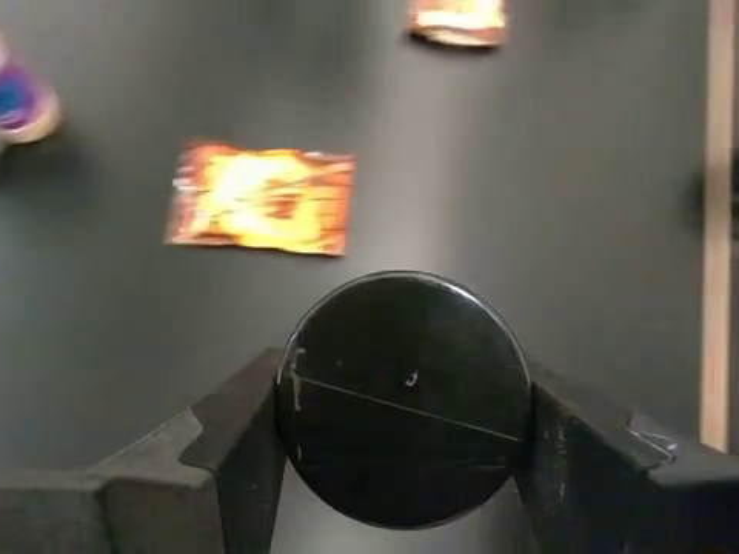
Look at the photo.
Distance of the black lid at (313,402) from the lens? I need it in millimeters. 85 millimeters
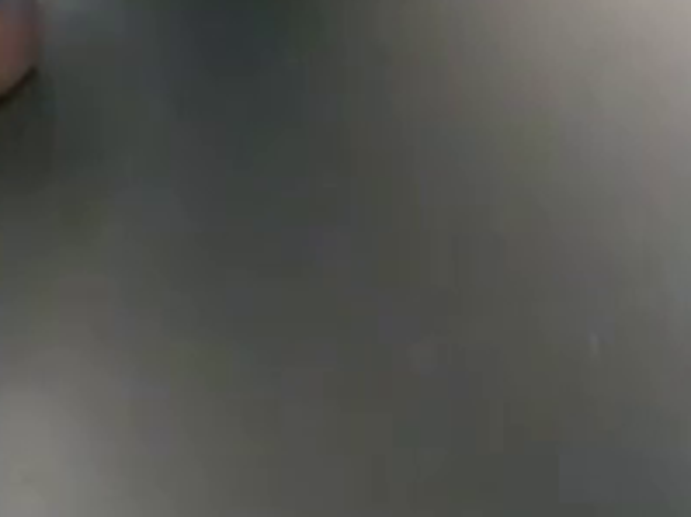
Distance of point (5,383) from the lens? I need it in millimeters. 319 millimeters
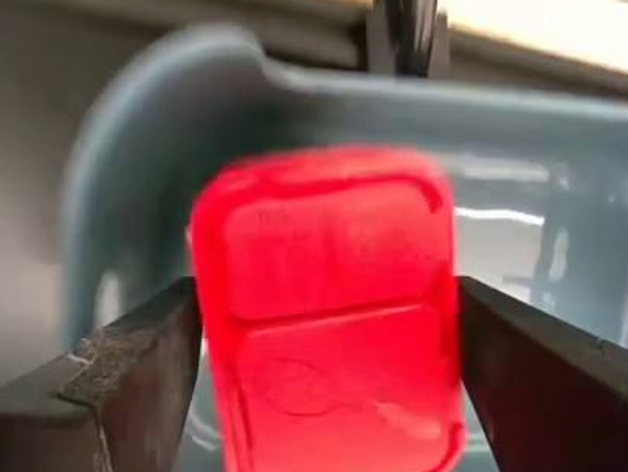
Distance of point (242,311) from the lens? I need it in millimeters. 93 millimeters
